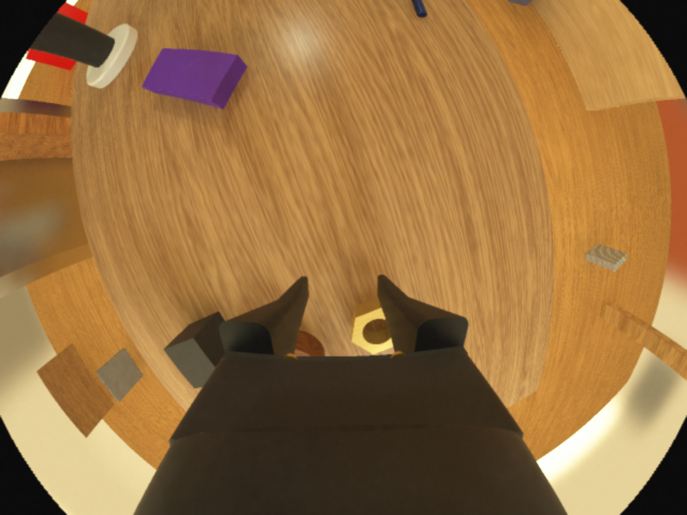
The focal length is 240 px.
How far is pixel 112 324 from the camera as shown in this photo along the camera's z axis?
1.05 m

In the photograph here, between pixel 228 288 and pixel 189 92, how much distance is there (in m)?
0.17

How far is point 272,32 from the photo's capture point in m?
0.13

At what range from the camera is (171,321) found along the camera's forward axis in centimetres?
19.8

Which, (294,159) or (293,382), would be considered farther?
(294,159)

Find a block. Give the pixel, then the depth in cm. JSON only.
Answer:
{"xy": [195, 75], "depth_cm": 11.8}

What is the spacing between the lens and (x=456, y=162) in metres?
0.16

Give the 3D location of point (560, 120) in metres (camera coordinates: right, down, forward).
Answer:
(1.178, -0.741, 0.721)

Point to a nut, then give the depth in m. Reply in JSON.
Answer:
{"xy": [369, 337], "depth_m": 0.186}

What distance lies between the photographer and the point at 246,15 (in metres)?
0.12

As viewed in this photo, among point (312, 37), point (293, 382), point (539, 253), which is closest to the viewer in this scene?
point (293, 382)

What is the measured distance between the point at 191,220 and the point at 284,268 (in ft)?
0.31

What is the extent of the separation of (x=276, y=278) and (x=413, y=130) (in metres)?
0.16

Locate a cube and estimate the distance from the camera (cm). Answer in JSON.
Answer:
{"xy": [198, 349], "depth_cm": 15.0}

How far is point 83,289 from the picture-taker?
982 mm

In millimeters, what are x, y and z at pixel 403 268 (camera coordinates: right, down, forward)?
(47, 9, 182)

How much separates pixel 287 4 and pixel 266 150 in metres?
0.15

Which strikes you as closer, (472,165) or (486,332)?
(472,165)

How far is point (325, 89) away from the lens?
146mm

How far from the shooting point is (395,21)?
0.411ft
